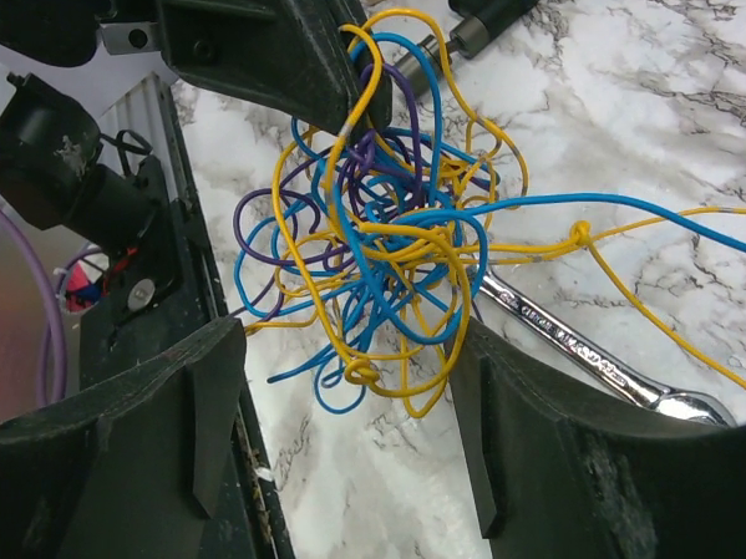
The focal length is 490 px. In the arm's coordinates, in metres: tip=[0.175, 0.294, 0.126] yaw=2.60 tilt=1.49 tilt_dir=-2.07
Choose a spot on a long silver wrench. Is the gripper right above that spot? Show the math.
Long silver wrench: at (696, 406)
Going straight down, the gripper lands at: (459, 425)
Gap right in the image ≈ 0.097 m
Gap up in the image ≈ -0.008 m (measured parallel to the ground, though from here the point appears above the landing spot)
Image right, in the arm's axes = (cos(yaw), sin(yaw)) = (cos(2.60), sin(2.60)) = (-0.857, 0.516)
Image up, in the arm's axes = (-sin(yaw), cos(yaw)) = (-0.516, -0.857)
Move = gap right × image right + gap up × image up = 0.097 × (-0.857, 0.516) + (-0.008) × (-0.516, -0.857) = (-0.079, 0.057) m
Goal = tip + move = (0.175, 0.294) + (-0.079, 0.057) = (0.096, 0.351) m
Distance to move = √((-0.079)² + 0.057²) = 0.097 m
Lined up (within 0.02 m)? 0.097 ≥ 0.02, so no
